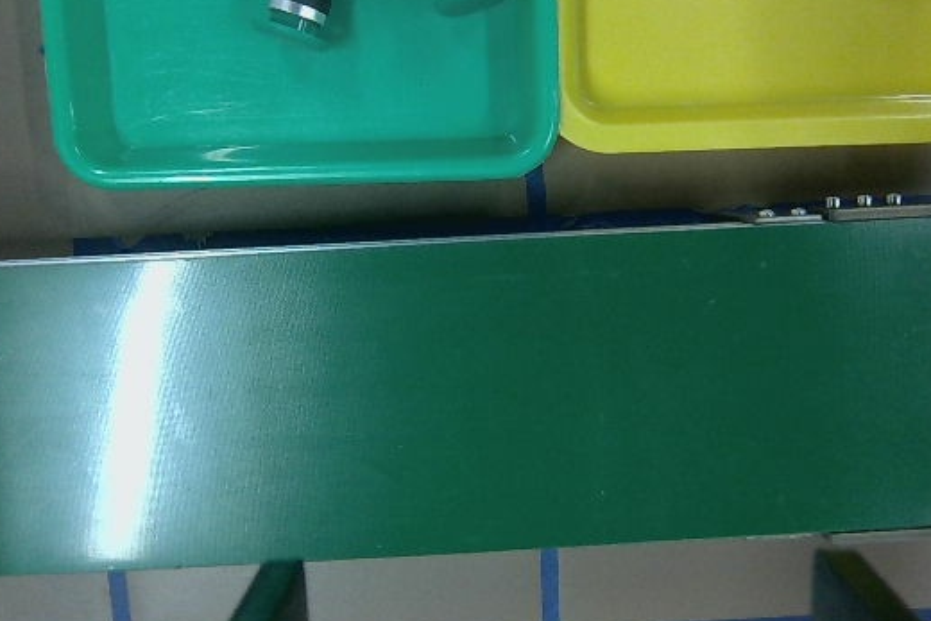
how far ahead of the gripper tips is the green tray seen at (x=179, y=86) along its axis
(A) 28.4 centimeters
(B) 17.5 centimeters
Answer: (A)
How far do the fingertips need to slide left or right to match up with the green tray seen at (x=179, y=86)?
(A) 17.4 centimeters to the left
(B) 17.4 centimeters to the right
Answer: (A)
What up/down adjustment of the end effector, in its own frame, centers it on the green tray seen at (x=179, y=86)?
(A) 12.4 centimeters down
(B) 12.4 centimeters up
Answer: (B)
